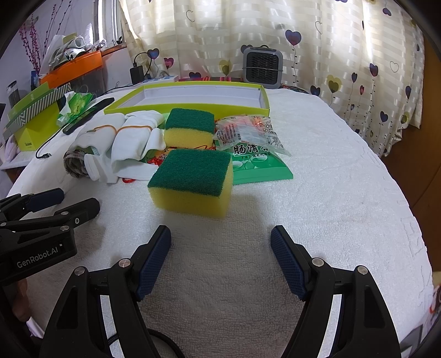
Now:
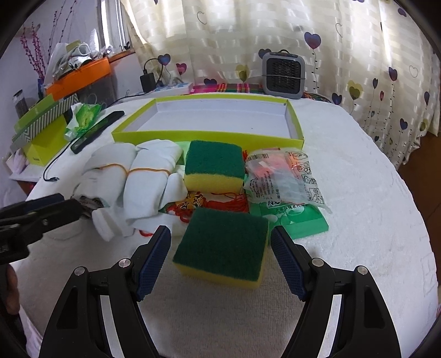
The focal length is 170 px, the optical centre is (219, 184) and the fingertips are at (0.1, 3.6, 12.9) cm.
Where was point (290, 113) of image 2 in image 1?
[263, 94]
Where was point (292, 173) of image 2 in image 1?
[255, 127]
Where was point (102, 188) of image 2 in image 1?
[95, 140]
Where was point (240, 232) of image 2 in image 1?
[205, 162]
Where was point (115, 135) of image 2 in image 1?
[107, 111]
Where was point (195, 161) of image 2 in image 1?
[174, 120]
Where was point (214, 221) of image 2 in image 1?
[185, 156]
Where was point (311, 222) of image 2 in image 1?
[274, 169]
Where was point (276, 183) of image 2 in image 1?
[238, 130]
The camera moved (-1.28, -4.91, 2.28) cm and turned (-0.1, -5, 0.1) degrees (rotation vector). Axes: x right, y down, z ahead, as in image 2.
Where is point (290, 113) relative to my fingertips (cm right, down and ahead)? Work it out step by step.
Same point in image 1: (263, 94)
Lens distortion: too large to triangulate
Depth ≈ 24.6 cm
Right of the camera ≈ 11.9 cm
Down from the camera ≈ -11.9 cm
Offset = (right, down, depth) − fingertips = (11.9, -11.9, 24.6) − (0.1, 3.6, 12.9) = (11.8, -15.5, 11.7) cm
Between the fingers? no
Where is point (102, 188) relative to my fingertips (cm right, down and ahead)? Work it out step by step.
Same point in image 1: (95, 140)
Lens distortion: too large to triangulate
Depth ≈ 12.4 cm
Right of the camera ≈ -10.3 cm
Down from the camera ≈ 0.3 cm
Offset = (right, down, depth) − fingertips = (-10.3, 0.3, 12.4) − (0.1, 3.6, 12.9) = (-10.4, -3.3, -0.5) cm
Between the fingers? no
